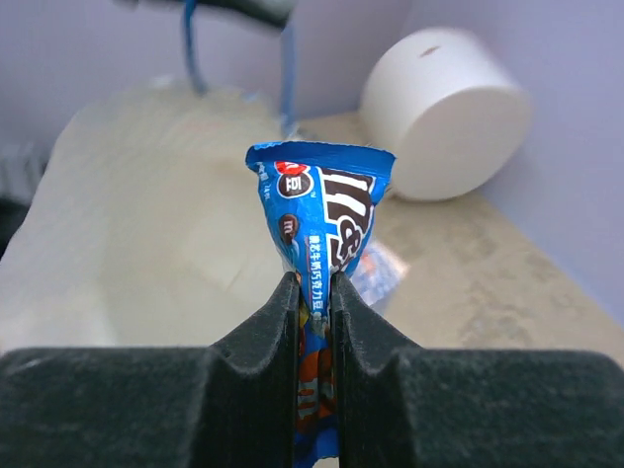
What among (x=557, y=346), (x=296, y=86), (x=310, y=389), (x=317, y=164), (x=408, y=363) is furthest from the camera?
(x=296, y=86)

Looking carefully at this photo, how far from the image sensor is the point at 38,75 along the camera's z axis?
0.55 meters

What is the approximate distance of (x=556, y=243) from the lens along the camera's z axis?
0.69 meters

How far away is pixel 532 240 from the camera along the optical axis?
2.393 ft

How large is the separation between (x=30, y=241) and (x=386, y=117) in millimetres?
508

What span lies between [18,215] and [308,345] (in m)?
0.39

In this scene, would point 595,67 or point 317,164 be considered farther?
point 595,67

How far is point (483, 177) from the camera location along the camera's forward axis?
2.270ft

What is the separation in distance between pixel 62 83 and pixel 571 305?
876mm

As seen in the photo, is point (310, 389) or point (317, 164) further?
point (317, 164)

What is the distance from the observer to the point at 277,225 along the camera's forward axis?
14.0 cm

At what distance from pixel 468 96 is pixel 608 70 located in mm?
229

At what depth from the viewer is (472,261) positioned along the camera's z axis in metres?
0.66

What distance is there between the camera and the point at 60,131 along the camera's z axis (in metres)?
0.62

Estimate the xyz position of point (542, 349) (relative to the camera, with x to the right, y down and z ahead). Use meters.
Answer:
(0.347, 0.173, 0.570)

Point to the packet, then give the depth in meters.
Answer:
[327, 218], 0.138 meters

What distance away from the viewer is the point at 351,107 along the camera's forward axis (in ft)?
3.07

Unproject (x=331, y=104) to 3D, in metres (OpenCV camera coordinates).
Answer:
(0.045, -0.298, 0.891)
